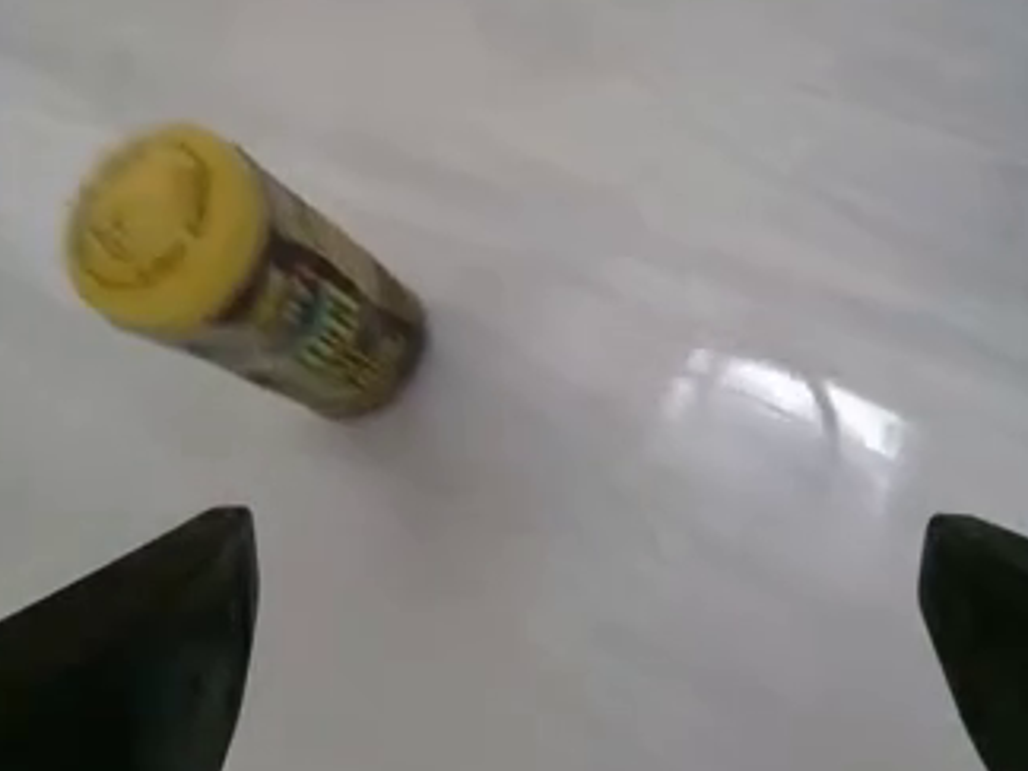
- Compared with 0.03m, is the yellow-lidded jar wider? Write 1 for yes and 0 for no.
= 1
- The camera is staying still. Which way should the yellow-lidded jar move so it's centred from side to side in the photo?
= right
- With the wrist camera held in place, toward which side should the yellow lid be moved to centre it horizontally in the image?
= right
